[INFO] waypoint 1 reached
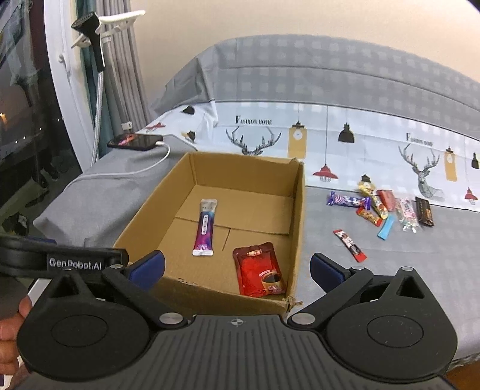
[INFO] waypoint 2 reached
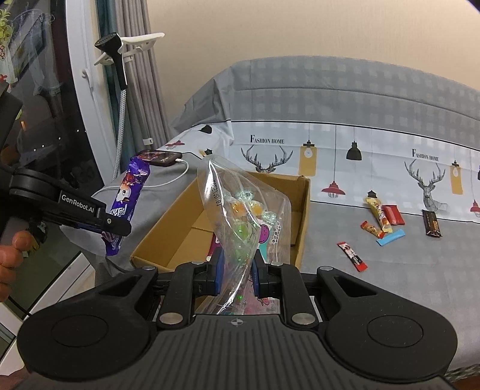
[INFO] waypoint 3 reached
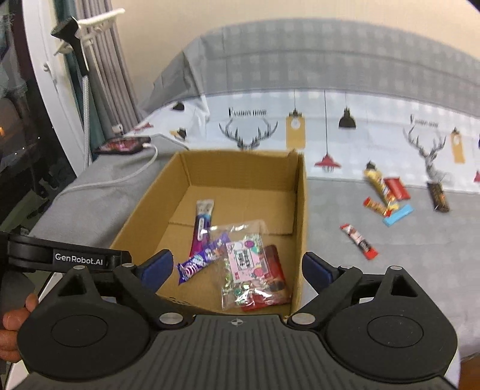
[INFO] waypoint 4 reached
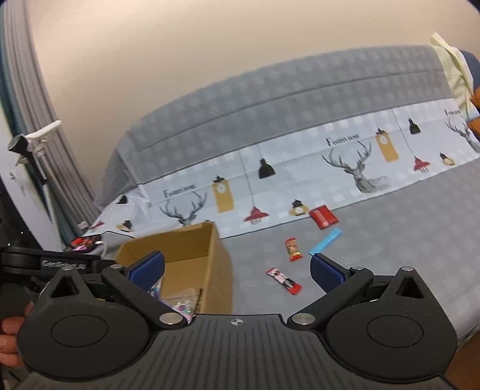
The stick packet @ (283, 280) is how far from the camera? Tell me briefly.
Close to 45.5 cm.

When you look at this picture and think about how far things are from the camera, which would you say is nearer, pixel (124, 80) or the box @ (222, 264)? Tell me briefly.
The box @ (222, 264).

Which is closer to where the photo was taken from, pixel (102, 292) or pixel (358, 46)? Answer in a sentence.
That's pixel (102, 292).

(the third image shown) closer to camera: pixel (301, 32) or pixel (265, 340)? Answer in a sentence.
Pixel (265, 340) is nearer.

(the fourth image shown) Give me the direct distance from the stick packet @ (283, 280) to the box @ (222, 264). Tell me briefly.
Close to 13.8 cm.

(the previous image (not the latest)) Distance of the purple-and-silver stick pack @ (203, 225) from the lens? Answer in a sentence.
The purple-and-silver stick pack @ (203, 225) sits about 43.4 cm away.

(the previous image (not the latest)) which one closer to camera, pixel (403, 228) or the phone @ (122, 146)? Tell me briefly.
Closer: pixel (403, 228)

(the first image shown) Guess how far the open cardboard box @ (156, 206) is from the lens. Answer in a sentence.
It's 42.4 cm away.

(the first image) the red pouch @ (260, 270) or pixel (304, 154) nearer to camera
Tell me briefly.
The red pouch @ (260, 270).

